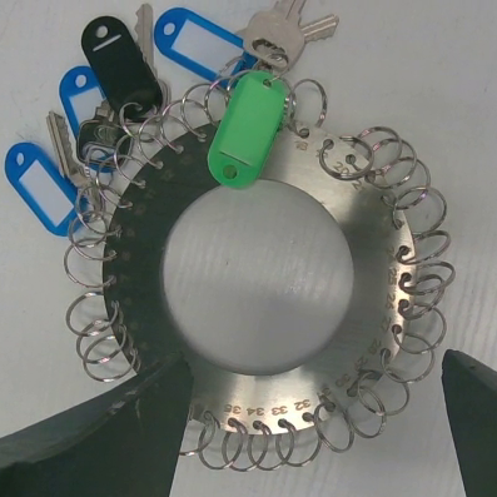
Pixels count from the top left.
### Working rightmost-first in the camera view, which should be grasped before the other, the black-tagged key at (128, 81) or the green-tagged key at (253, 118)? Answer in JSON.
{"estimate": "the green-tagged key"}

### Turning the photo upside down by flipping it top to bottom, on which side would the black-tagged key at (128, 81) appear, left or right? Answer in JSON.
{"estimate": "left"}

